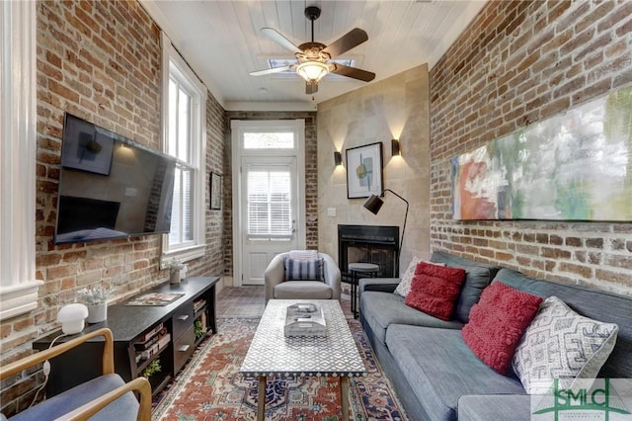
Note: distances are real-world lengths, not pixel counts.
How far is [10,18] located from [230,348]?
8.49ft

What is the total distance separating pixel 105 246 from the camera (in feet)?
6.78

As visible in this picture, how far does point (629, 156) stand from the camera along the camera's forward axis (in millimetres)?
1318

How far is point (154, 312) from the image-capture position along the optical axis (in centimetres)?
197

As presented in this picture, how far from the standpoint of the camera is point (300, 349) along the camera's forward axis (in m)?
1.73

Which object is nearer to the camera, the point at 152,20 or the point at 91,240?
the point at 91,240

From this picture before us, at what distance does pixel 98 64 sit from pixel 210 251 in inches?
109

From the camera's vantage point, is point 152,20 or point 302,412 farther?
point 152,20

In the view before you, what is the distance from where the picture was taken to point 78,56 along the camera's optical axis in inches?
72.2

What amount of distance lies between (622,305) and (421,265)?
1349 millimetres

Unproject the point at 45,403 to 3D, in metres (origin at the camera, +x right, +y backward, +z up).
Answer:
(-1.10, -1.21, -0.79)

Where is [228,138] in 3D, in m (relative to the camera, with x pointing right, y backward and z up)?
(-1.46, -4.96, 1.19)

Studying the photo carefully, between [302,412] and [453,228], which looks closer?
[302,412]

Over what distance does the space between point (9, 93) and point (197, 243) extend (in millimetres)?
2584

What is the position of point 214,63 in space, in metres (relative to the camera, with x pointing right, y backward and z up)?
(-1.23, -3.62, 1.79)

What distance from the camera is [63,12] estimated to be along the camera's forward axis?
1.72 m

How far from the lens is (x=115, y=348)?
156 cm

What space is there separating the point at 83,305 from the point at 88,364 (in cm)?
31

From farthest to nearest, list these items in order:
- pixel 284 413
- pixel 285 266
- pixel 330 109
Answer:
pixel 330 109
pixel 285 266
pixel 284 413

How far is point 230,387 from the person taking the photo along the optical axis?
2.06m

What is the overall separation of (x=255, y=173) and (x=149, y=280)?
105 inches

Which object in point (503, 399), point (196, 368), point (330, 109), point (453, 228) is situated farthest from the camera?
point (330, 109)

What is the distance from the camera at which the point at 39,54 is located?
5.14 ft
